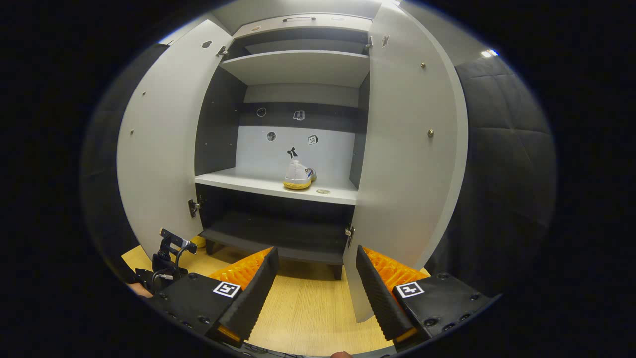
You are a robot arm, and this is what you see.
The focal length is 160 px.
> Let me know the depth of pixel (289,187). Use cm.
around 37.9 cm
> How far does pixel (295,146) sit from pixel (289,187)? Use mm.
around 269 mm
